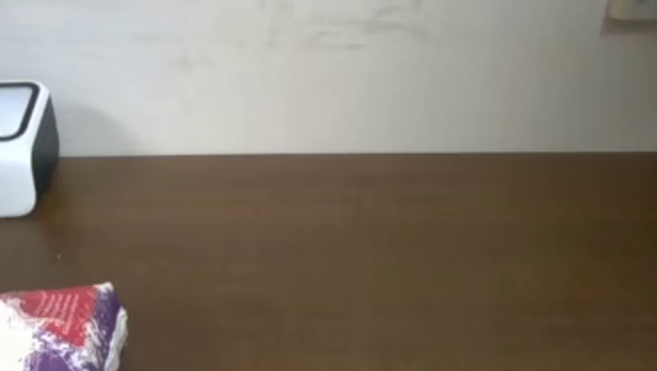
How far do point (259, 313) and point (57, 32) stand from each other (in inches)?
14.47

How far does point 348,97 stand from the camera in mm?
617

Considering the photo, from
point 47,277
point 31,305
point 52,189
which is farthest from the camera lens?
point 52,189

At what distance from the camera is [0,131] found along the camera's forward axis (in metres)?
0.492

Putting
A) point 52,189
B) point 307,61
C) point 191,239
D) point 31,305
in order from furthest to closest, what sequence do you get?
point 307,61, point 52,189, point 191,239, point 31,305

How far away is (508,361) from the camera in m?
0.356

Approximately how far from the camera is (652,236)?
0.505m

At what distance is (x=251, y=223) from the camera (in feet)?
1.633

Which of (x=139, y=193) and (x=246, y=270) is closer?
(x=246, y=270)

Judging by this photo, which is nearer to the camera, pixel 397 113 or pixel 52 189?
pixel 52 189

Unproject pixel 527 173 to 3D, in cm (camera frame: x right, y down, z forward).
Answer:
(20.3, -1.1, 61.2)

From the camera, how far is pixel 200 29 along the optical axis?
57.3cm

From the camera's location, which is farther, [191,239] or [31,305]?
[191,239]

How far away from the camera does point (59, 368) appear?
0.816ft

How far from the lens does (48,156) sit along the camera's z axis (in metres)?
0.542

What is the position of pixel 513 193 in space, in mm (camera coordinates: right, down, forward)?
(177, 9, 571)

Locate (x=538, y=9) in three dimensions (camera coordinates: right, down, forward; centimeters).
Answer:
(20.5, -17.1, 59.5)

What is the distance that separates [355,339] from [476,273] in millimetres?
125

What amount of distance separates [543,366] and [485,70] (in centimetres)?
35.0

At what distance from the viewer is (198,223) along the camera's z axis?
49.4cm

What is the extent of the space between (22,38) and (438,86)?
1.394ft

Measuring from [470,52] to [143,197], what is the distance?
357 millimetres

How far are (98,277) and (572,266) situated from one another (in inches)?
14.22
